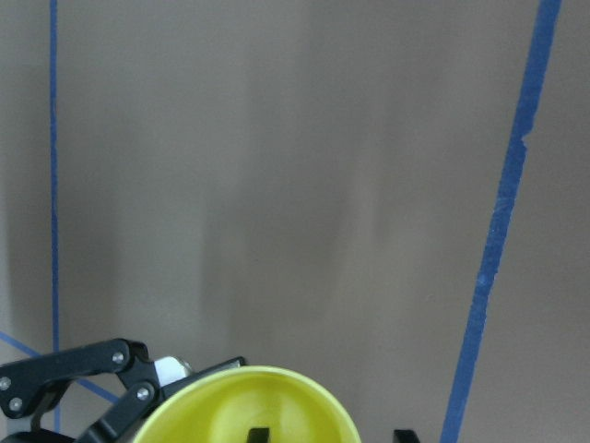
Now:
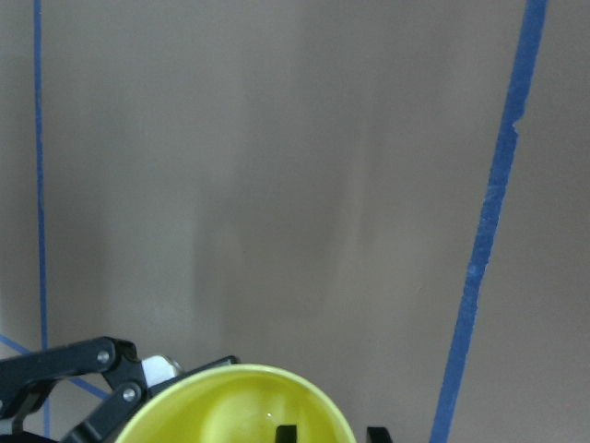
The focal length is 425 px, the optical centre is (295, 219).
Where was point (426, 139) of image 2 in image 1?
[436, 152]
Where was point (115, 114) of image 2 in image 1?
[130, 123]
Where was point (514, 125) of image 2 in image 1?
[523, 139]
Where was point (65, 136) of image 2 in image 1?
[80, 143]
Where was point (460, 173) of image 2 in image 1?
[470, 185]
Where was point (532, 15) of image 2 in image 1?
[541, 33]
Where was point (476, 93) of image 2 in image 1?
[486, 108]
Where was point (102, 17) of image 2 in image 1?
[118, 29]
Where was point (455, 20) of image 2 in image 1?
[466, 37]
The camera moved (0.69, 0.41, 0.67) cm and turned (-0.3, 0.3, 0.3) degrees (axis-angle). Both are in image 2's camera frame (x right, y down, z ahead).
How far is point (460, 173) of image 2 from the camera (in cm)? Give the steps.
Same point in image 1: (470, 185)
Lens distortion: small
Corrected for the turn = (470, 185) rotated by (0.3, -0.3, -0.3) degrees = (467, 182)
Shift in y = 182 - 173 = 9 px, too small to triangulate
Estimated depth ≈ 23.7 cm
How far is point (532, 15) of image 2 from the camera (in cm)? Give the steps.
Same point in image 1: (541, 33)
Lens distortion: small
Corrected for the turn = (541, 33) rotated by (0.3, -0.3, -0.3) degrees = (538, 30)
Shift in y = 30 - 15 = 15 px
Pixels from centre = 30 - 219 = -189 px
Depth = (focal length × move down - pixels from centre × move ahead) / shift = (425 × 0.41 - (-189) × 0.67) / 15 = (174.25 - (-126.63)) / 15 = 300.88 / 15 = 20.1 cm
